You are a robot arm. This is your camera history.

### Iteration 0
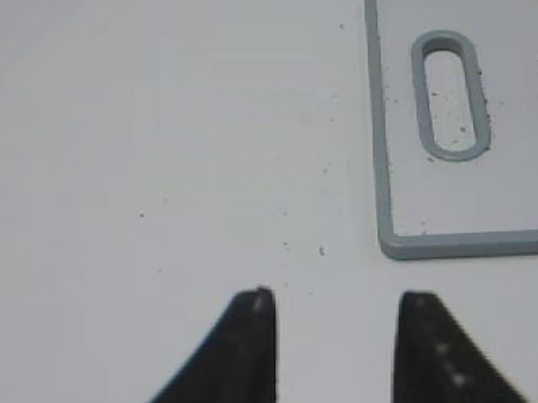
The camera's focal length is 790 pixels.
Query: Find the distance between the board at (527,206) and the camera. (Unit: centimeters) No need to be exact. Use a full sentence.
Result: The board at (527,206) has a depth from the camera of 41 cm.
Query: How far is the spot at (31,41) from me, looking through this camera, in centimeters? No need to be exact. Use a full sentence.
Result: From the viewpoint of this photo, the spot at (31,41) is 56 cm away.
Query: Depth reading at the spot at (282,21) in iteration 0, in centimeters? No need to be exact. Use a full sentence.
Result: The distance from the camera to the spot at (282,21) in iteration 0 is 53 cm.
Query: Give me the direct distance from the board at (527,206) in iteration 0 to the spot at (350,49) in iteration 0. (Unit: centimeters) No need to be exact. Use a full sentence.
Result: A string stretched from the board at (527,206) in iteration 0 to the spot at (350,49) in iteration 0 would measure 16 cm.

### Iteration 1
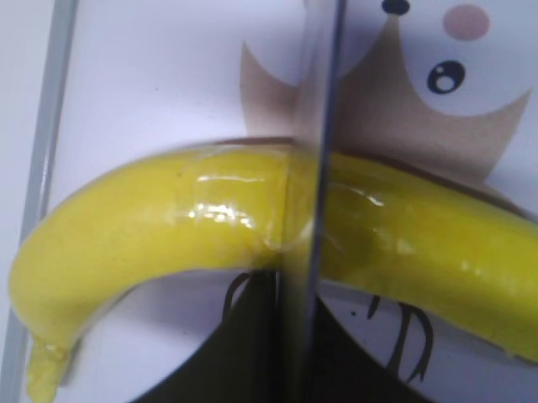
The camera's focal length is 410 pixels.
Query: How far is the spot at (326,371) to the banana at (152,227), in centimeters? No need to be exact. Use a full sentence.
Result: As the crow flies, the spot at (326,371) to the banana at (152,227) is 5 cm.
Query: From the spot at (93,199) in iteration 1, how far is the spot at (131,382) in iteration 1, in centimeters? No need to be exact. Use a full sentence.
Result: Measured in 3D, the distance from the spot at (93,199) in iteration 1 to the spot at (131,382) in iteration 1 is 7 cm.

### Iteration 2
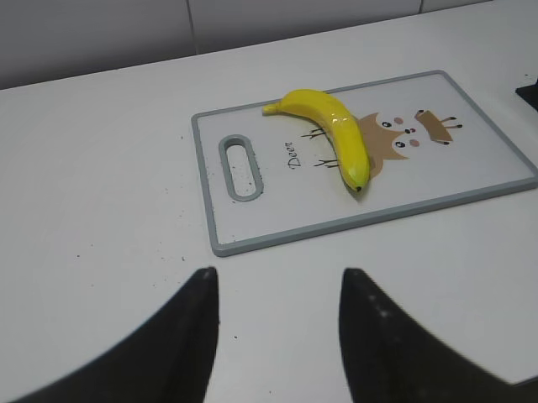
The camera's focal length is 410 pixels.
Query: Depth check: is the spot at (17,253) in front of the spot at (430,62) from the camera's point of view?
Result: yes
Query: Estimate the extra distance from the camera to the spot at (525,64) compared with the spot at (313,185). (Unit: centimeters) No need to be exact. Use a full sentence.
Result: The extra depth of the spot at (525,64) over the spot at (313,185) is 14 cm.
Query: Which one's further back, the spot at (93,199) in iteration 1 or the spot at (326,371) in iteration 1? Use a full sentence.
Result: Of the spot at (93,199) in iteration 1 and the spot at (326,371) in iteration 1, the one farther from the camera is the spot at (93,199) in iteration 1.
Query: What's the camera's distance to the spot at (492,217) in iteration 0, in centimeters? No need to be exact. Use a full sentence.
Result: The camera sees the spot at (492,217) in iteration 0 at a depth of 40 cm.
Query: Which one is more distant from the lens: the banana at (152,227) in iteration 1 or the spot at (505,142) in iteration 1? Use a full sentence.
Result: Between the banana at (152,227) in iteration 1 and the spot at (505,142) in iteration 1, the one lying at greater depth is the spot at (505,142) in iteration 1.
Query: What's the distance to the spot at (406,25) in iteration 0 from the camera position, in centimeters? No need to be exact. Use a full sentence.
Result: From where the picture was taken, the spot at (406,25) in iteration 0 is about 50 cm away.
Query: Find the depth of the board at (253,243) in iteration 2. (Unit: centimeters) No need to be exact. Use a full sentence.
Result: Measured from the camera, the board at (253,243) in iteration 2 is 40 cm away.
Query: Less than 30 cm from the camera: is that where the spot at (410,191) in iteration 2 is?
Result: no
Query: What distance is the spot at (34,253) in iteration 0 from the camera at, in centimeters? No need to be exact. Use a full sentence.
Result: The camera sees the spot at (34,253) in iteration 0 at a depth of 44 cm.
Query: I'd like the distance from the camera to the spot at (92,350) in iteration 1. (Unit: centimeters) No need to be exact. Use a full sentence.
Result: The camera is separated from the spot at (92,350) in iteration 1 by 13 cm.
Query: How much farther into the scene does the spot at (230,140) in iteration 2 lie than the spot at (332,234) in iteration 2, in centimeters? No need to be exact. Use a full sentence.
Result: Depth-wise, the spot at (230,140) in iteration 2 exceeds the spot at (332,234) in iteration 2 by 9 cm.
